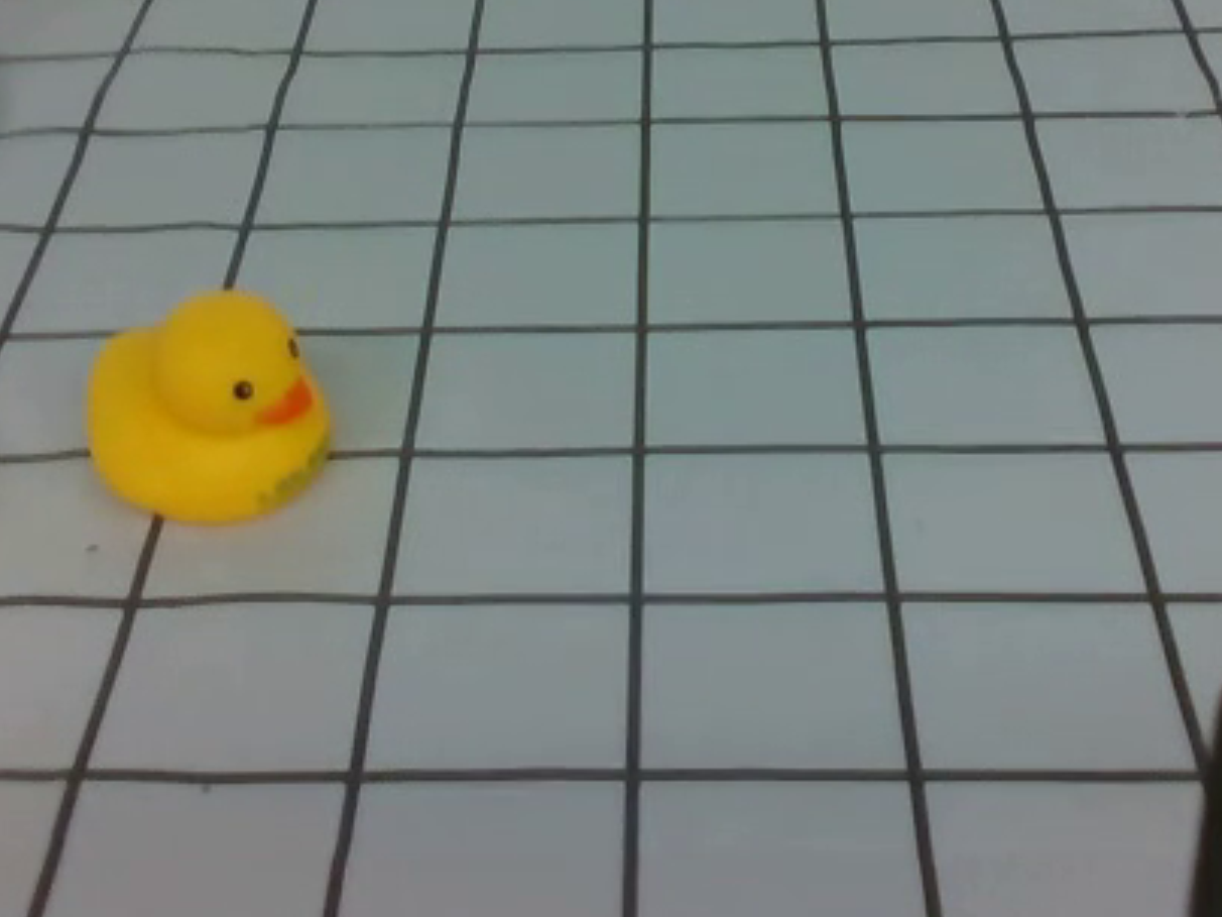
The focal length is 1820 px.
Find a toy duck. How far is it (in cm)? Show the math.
Location: (207, 407)
Endpoints: (94, 463), (302, 373)
Span in the image = √((302 − 94)² + (463 − 373)²) = 227 px
Real span ≈ 3.9 cm
Depth = focal length × real span ÷ span in the image = 1820 × 3.9 ÷ 227 = 31.3 cm
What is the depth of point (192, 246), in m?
0.368
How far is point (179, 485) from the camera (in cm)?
30.5
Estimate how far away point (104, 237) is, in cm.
37.2
